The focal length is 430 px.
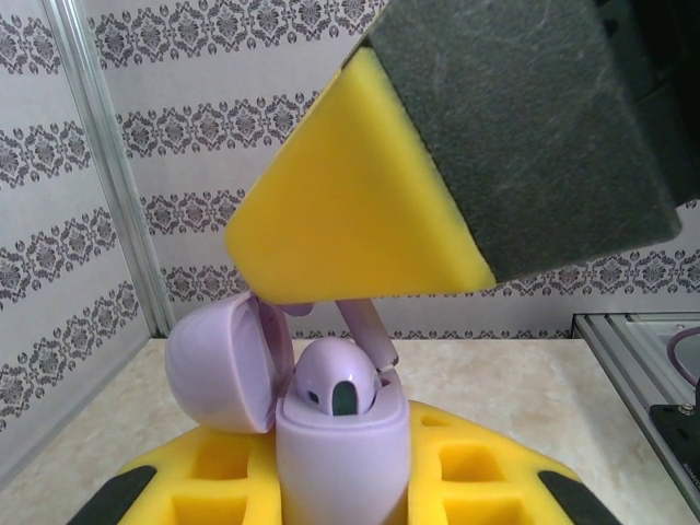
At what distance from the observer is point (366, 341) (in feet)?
0.266

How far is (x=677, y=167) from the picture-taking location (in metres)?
0.068

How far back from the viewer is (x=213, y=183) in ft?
2.278

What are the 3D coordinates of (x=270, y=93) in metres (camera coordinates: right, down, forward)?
(-0.104, -0.250, 0.622)

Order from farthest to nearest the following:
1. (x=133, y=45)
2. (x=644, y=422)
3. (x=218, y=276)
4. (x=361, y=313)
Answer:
1. (x=218, y=276)
2. (x=133, y=45)
3. (x=644, y=422)
4. (x=361, y=313)

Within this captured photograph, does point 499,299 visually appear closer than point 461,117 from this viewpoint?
No

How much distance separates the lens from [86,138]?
66.4 cm

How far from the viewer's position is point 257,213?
6.7 centimetres

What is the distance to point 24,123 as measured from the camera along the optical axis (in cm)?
56.4

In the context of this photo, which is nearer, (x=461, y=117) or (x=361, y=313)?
(x=461, y=117)

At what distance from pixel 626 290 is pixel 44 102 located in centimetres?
89.0

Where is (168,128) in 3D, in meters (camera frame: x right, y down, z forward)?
(-0.271, -0.215, 0.668)

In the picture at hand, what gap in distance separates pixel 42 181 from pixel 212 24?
32.1 cm

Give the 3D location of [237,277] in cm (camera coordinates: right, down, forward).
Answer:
(-18.5, 2.0, 75.9)

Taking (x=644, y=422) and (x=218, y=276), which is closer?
(x=644, y=422)

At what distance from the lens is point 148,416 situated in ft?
1.867

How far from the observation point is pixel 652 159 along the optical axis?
6.0cm

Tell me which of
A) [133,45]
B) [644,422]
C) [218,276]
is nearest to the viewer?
[644,422]

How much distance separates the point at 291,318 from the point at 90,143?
1.412 ft

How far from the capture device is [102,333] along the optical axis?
688mm

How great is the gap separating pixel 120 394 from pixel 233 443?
0.648 meters

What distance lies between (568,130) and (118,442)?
2.007 ft
